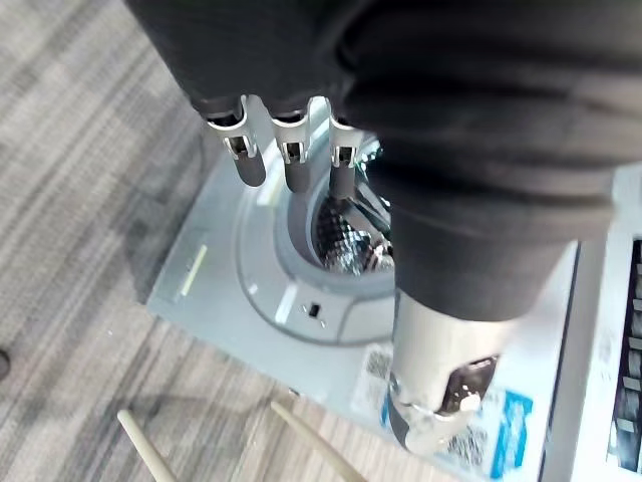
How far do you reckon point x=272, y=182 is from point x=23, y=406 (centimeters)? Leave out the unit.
55.1
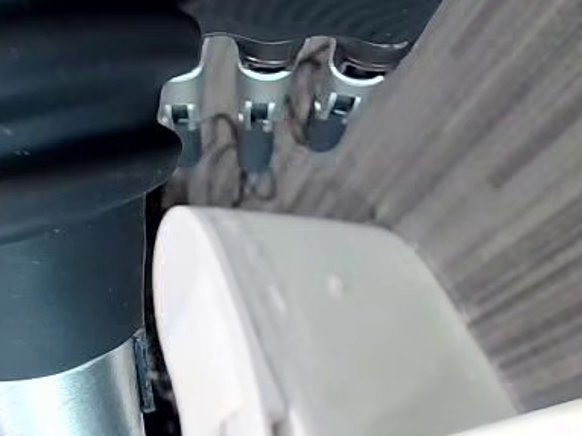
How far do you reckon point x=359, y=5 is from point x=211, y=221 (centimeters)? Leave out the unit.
61.9
